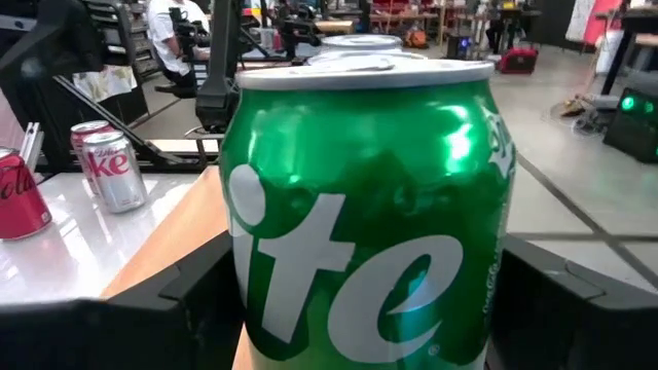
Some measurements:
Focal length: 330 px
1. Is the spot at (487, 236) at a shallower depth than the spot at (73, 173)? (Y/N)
Y
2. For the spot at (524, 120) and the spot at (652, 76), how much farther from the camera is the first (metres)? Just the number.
0.736
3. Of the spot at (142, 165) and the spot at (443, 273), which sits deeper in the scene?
spot at (142, 165)
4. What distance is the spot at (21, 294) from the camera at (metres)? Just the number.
0.396
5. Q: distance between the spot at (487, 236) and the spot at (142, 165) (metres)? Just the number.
0.738
